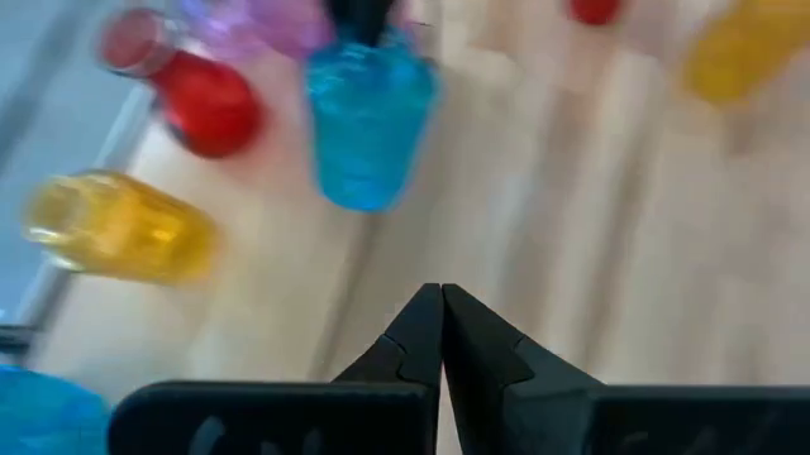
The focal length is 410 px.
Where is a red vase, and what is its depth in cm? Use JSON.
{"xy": [211, 108], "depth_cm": 26.7}
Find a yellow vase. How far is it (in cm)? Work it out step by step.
Location: (119, 231)
Edge pixels: (112, 275), (128, 177)
Apparent size = √((128 − 112)² + (275 − 177)²) = 99 px
Real size ≈ 5.7 cm
Depth = focal length × real size / apparent size = 410 × 5.7 / 99 = 23.6 cm
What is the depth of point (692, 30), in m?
0.352
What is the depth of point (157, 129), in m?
0.320
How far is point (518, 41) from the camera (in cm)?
36.3
